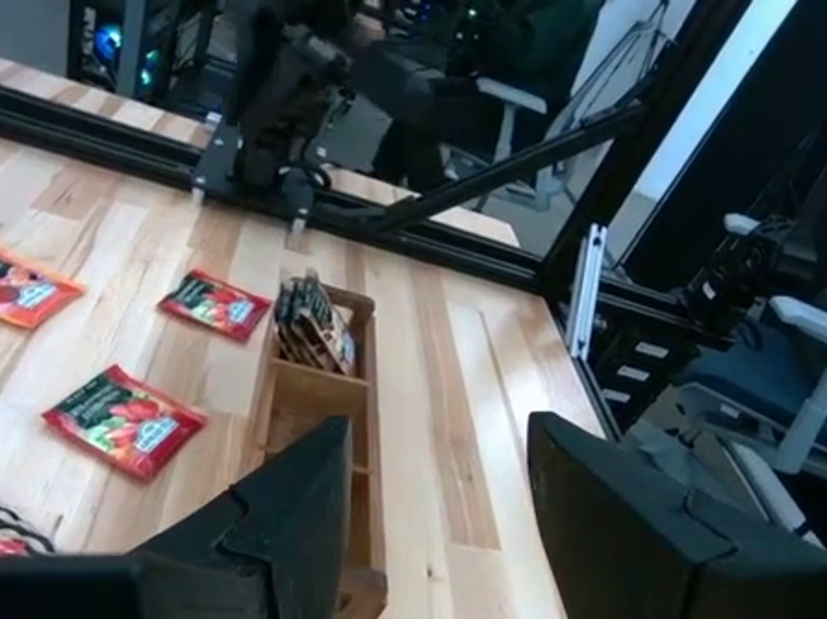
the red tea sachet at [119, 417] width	8 centimeters
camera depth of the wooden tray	41 centimeters
